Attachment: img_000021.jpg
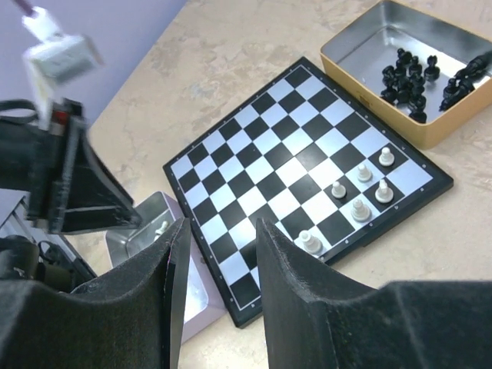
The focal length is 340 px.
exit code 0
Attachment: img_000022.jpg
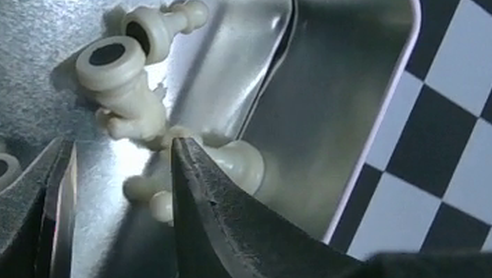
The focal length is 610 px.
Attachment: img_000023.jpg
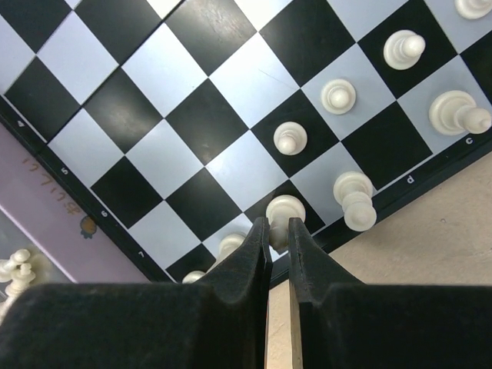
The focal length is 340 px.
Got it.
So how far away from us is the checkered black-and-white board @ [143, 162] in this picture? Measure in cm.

roughly 18.5 centimeters

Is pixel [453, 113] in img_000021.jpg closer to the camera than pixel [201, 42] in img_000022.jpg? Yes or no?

no

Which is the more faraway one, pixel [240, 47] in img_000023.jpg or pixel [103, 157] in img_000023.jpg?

pixel [103, 157] in img_000023.jpg

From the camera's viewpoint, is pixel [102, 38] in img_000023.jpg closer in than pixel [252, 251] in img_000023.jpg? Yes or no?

no

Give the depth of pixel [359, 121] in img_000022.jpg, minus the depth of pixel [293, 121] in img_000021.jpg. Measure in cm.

-31.5 centimeters

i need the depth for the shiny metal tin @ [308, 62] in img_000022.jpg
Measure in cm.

roughly 17.8 centimeters

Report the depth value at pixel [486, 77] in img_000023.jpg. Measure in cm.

roughly 13.5 centimeters

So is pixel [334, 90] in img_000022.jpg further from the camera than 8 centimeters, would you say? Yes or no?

yes

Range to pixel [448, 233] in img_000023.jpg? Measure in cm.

roughly 17.5 centimeters

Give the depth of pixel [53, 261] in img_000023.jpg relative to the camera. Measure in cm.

roughly 17.3 centimeters

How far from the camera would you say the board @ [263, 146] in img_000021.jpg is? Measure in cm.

roughly 47.2 centimeters

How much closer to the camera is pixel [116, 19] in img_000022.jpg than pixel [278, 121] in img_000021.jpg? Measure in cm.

32.3 centimeters

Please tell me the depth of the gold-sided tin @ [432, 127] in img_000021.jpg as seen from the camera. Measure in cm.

roughly 36.0 centimeters

